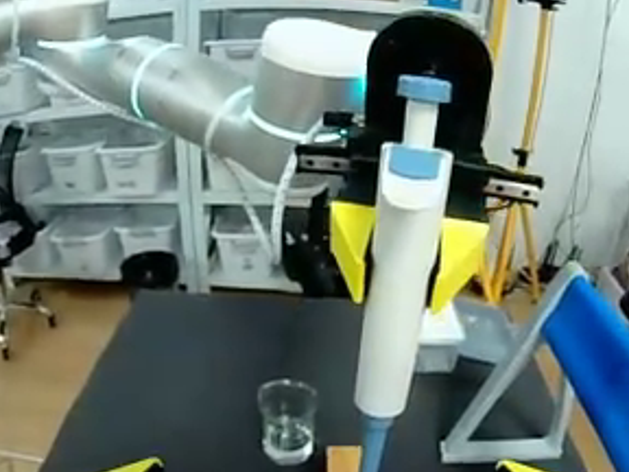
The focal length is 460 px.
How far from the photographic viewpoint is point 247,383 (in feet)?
2.005

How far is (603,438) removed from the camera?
0.267 meters

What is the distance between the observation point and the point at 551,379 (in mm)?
1738

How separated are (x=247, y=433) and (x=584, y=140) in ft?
8.104

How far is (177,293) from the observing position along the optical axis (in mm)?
813

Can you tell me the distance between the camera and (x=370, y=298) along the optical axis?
172 mm

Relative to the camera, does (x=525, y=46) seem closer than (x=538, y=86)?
No

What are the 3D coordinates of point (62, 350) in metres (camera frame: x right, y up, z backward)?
(-1.110, -0.461, -1.757)

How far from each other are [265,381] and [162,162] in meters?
1.528

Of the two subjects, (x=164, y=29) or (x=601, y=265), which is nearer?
(x=164, y=29)

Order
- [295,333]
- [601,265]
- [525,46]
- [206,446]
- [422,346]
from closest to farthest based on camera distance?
[206,446], [422,346], [295,333], [525,46], [601,265]

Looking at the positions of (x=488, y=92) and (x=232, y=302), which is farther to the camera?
(x=232, y=302)

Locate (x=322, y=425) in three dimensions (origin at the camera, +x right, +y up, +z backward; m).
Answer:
(0.009, -0.235, -0.544)

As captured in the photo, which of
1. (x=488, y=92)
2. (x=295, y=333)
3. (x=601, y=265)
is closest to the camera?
(x=488, y=92)

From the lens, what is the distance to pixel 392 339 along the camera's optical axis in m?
0.175

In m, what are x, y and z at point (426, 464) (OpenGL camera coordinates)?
(0.133, -0.267, -0.485)

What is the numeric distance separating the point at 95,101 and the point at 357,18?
177.5 cm

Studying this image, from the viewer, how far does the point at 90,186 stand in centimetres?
194.5

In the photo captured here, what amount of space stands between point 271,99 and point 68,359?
176.4 cm

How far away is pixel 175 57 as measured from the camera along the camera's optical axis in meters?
0.484

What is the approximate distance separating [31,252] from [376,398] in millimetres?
2454

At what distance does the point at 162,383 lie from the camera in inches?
23.57

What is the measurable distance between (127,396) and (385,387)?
0.501 meters
